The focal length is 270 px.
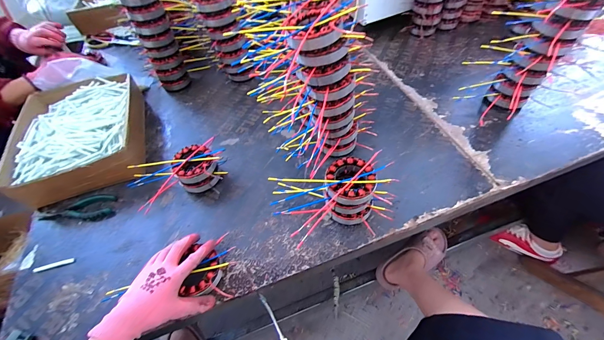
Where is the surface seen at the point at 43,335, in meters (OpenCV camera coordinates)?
(-0.417, 0.267, 0.432)

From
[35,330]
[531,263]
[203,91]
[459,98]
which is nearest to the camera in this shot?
[35,330]

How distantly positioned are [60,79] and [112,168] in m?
0.401

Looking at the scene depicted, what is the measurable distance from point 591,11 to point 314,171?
57.7cm

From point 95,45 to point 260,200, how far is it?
97.5cm

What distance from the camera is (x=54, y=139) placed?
0.578m

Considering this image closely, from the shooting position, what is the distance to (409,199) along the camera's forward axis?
527 millimetres

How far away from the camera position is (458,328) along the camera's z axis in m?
0.498

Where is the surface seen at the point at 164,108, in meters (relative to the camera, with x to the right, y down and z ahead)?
(-0.390, -0.173, 0.761)

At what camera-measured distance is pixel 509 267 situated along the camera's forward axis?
932mm

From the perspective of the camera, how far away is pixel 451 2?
2.749 feet

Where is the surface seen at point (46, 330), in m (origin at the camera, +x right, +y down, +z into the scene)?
(-0.417, 0.261, 0.437)

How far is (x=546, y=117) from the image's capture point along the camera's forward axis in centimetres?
62.3

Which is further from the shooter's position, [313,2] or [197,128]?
[197,128]

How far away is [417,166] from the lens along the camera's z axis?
1.866 ft

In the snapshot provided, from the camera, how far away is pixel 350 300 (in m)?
0.927

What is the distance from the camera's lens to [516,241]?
0.925 meters

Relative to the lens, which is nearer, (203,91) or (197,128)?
(197,128)

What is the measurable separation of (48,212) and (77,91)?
1.080ft

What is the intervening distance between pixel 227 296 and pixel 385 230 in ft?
0.981

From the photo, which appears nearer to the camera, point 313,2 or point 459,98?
point 313,2

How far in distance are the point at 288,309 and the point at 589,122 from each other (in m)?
0.881

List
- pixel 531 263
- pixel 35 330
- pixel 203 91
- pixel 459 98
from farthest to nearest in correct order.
pixel 531 263
pixel 203 91
pixel 459 98
pixel 35 330
